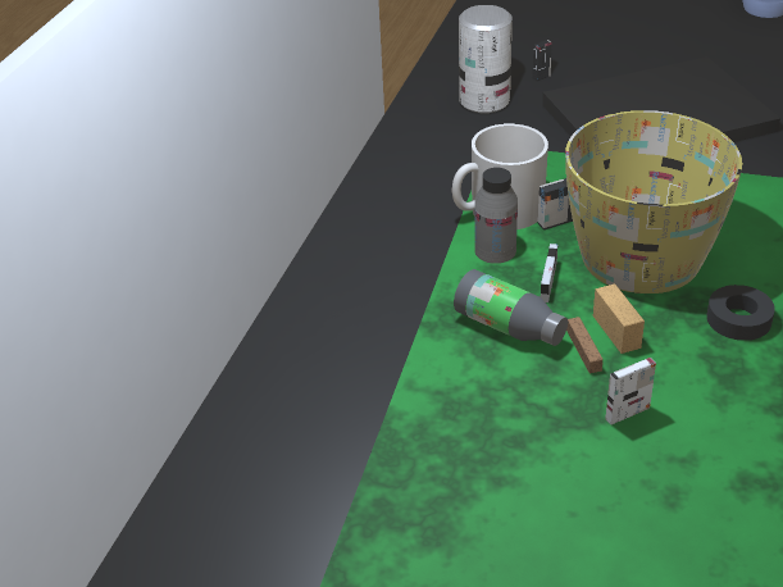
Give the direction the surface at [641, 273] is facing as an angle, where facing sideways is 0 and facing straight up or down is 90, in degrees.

about 14°

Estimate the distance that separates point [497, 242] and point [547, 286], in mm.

about 83 mm

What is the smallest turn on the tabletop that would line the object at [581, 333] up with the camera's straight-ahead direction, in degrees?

about 11°

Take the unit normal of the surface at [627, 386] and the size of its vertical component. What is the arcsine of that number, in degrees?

about 0°

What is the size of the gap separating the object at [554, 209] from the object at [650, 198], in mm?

about 17 mm

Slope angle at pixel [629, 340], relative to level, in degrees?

about 90°

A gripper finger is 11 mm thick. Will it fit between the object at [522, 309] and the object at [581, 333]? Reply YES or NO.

NO

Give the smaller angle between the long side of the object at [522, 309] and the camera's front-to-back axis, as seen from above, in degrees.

about 51°

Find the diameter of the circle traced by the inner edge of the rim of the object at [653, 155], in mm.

about 171 mm

